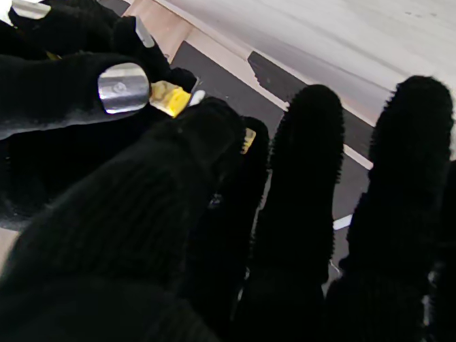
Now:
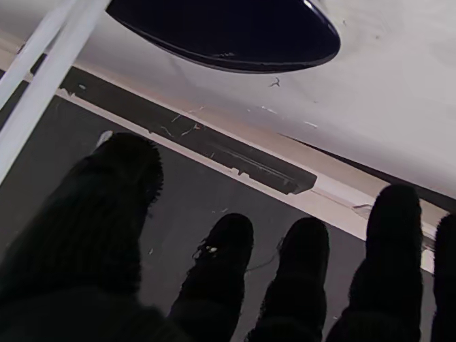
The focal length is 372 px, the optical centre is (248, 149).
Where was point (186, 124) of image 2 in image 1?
hidden
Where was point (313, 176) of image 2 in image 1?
out of view
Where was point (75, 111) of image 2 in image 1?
hidden
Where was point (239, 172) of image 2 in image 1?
out of view
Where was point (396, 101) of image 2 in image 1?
out of view
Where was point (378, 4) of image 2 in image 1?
out of view
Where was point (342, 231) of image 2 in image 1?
out of view
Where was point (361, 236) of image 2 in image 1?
out of view
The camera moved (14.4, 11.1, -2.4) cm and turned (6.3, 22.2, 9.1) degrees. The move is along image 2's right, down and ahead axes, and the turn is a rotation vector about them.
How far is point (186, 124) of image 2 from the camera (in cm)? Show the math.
Match in image 1: hidden, so can't triangulate
Depth ≈ 63.7 cm
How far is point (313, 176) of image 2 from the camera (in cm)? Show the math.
Match in image 1: out of view, so can't triangulate
Depth ≈ 60.2 cm
